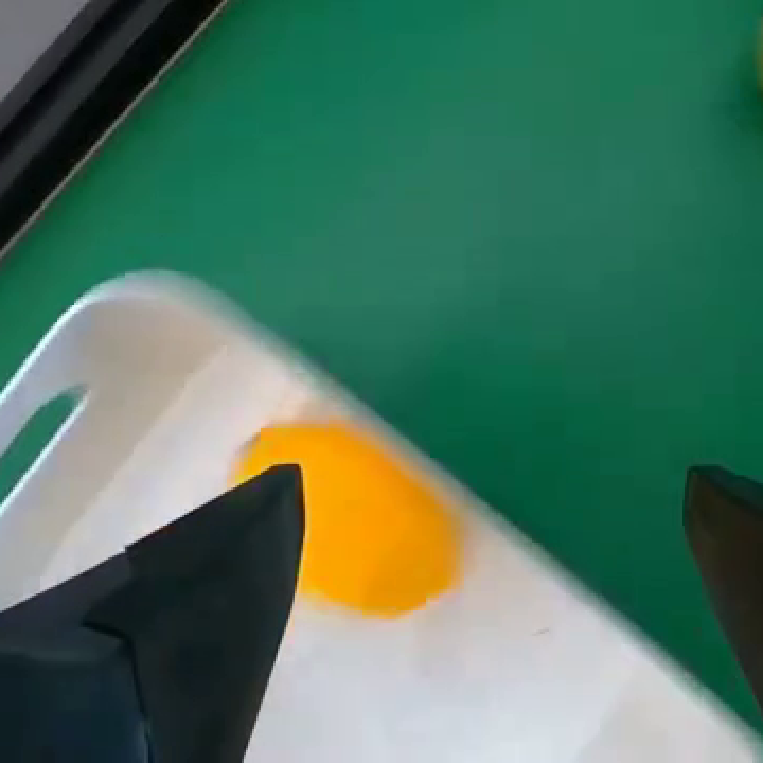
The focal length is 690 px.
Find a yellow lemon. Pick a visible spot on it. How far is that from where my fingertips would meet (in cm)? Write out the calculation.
Where the fingertips would meet: at (499, 508), depth ≈ 11.0 cm
Yellow lemon: at (352, 516), depth ≈ 17.8 cm
Forward = object depth - fingertip depth = 17.8 - 11.0 = 6.8 cm
Right of the fingertips ≈ -3.2 cm
Down from the fingertips ≈ 1.4 cm
Straight-line distance = sqrt(forward^2 + right^2 + down^2) = sqrt(6.8^2 + (-3.2)^2 + 1.4^2) = 7.6 cm
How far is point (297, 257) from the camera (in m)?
0.229
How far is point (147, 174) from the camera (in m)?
0.230
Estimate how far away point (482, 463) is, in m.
0.229
